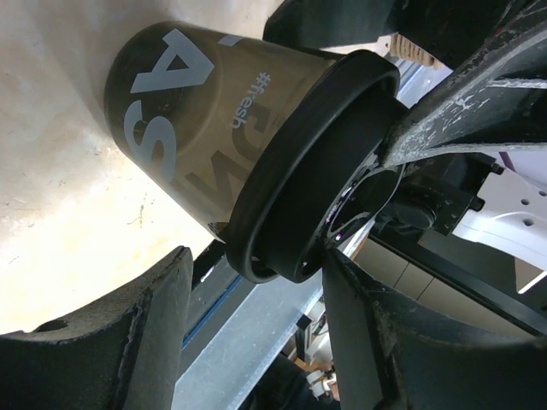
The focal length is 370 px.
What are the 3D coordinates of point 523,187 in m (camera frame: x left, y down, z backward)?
(-0.238, -0.017, -0.361)

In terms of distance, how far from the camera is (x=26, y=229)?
0.154 meters

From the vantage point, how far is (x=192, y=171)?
0.122 meters

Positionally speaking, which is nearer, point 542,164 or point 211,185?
point 211,185

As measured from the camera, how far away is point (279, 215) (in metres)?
0.107

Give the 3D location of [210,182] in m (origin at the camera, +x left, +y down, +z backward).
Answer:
(0.020, -0.007, -0.118)

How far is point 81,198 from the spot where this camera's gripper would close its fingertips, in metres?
0.089

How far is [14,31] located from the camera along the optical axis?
11.3 centimetres

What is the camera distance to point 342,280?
111mm

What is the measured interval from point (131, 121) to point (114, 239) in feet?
0.288

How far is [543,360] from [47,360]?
5.8 centimetres

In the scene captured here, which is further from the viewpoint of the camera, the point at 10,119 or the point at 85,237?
the point at 85,237

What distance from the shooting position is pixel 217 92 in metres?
0.119

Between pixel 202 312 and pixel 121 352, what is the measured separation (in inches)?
11.78

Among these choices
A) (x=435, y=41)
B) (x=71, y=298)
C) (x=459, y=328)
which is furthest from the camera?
(x=71, y=298)

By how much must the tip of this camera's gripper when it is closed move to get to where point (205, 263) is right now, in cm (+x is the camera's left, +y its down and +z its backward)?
(5.1, 3.1, -16.7)

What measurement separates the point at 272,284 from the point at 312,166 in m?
0.411

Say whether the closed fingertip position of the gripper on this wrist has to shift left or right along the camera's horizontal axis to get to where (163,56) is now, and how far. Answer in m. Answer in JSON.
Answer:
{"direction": "left", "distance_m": 0.033}

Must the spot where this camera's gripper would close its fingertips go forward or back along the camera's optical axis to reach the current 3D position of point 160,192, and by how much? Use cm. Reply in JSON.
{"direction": "forward", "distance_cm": 6.7}

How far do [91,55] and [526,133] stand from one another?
0.536 ft

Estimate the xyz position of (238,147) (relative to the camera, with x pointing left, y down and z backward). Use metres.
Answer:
(0.011, -0.017, -0.112)

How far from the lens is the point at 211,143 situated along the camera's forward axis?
0.117 metres

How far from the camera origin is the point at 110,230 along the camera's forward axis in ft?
0.646

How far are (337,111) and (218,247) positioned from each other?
241 millimetres

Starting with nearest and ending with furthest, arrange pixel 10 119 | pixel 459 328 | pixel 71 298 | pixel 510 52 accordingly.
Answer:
pixel 459 328 → pixel 510 52 → pixel 10 119 → pixel 71 298

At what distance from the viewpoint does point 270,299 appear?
523 mm

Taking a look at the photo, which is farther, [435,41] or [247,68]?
[435,41]
